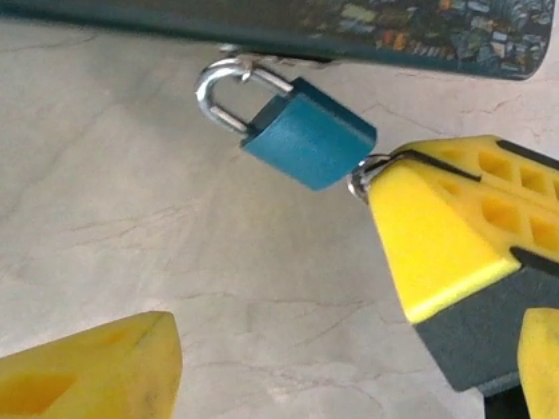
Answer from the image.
Say the move that gets the fingers lined up with the small blue padlock.
[A] 1.0 cm left, 2.1 cm down [B] 1.0 cm left, 2.1 cm up
[B] 1.0 cm left, 2.1 cm up
Measured only along the gripper's pointing direction, how far away from the fingertips is the small blue padlock?
[A] 7.4 cm [B] 4.2 cm [C] 2.4 cm
[B] 4.2 cm
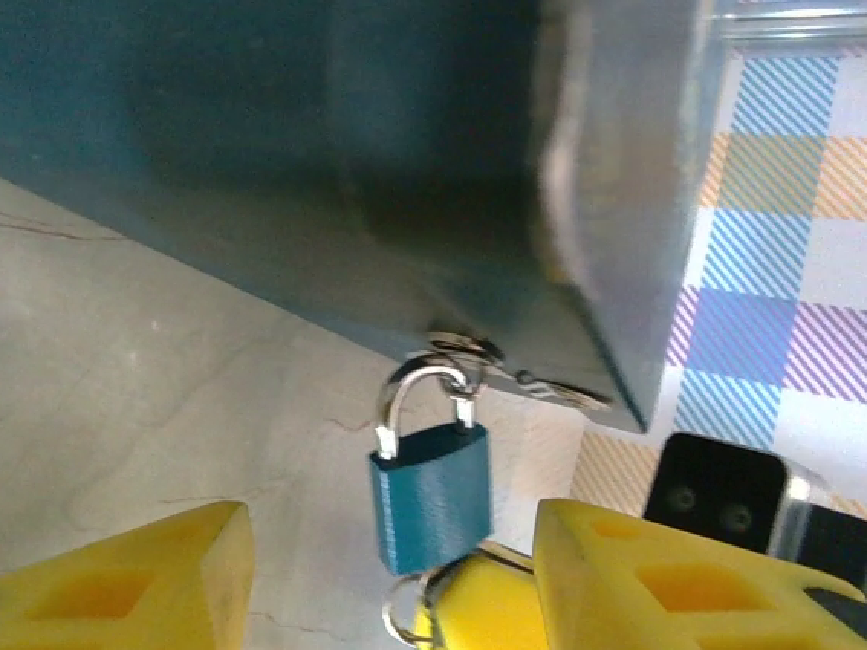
Measured only along the gripper's pointing direction, how far away from the fingertips is the small blue padlock, in cm?
1.7 cm
